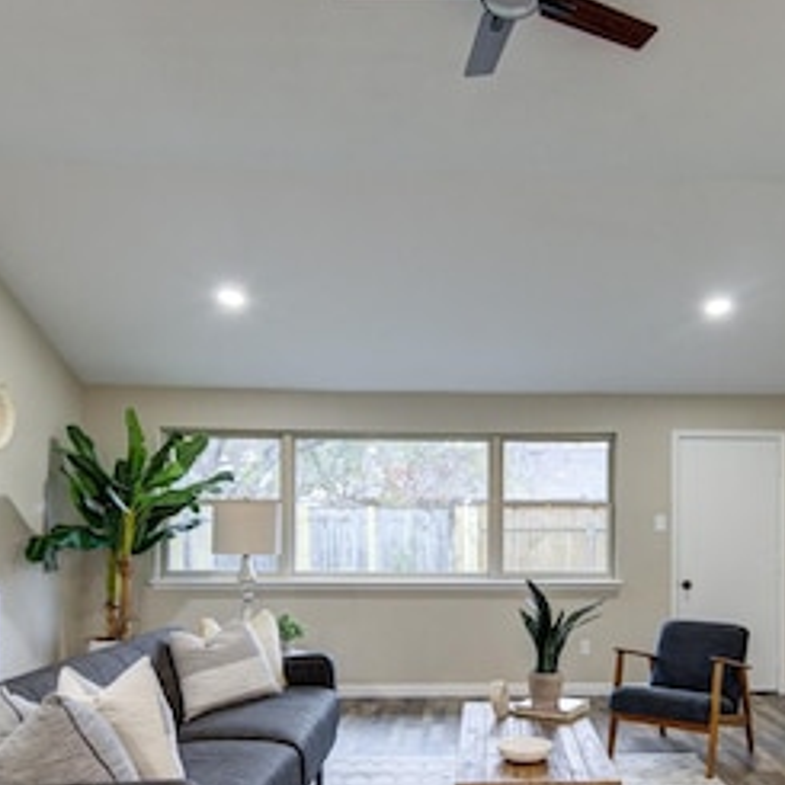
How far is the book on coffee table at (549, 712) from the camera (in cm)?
344.5
